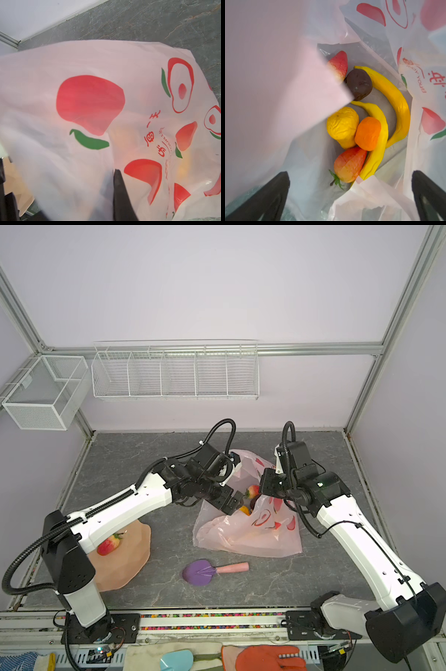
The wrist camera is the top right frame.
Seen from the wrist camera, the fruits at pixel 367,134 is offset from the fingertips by 3.8 centimeters to the right.
